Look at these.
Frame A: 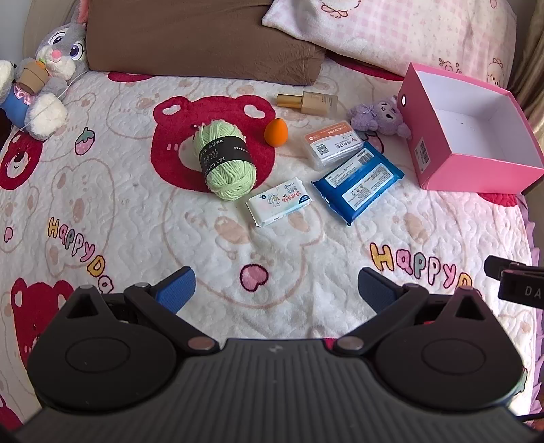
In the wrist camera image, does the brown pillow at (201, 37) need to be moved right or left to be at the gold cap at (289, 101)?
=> right
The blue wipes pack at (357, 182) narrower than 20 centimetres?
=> Yes
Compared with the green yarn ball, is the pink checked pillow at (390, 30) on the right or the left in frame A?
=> right
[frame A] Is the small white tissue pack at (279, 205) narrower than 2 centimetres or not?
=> No
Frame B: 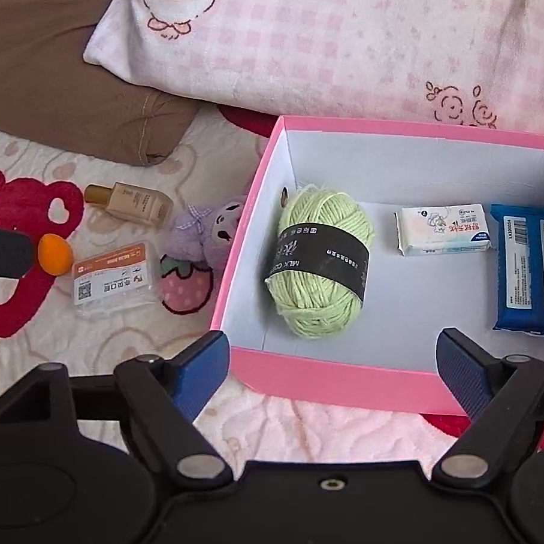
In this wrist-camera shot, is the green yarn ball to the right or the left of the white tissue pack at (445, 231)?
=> left
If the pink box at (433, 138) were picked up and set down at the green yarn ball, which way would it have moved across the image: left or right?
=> left
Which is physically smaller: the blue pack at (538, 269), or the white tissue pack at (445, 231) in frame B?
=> white tissue pack
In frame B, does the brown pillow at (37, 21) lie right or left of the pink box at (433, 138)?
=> left
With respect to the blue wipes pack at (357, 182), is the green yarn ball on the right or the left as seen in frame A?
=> left
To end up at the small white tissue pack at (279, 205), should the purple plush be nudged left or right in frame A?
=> left
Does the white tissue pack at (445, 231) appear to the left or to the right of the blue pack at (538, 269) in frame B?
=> left
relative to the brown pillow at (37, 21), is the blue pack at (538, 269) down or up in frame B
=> down
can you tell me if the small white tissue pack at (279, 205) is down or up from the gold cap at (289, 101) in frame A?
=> down
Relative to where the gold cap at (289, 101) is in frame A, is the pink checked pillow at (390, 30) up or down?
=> up
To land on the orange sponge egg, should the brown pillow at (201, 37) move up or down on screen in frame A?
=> down
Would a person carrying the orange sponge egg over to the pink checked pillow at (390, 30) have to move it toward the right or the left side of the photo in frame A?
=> right
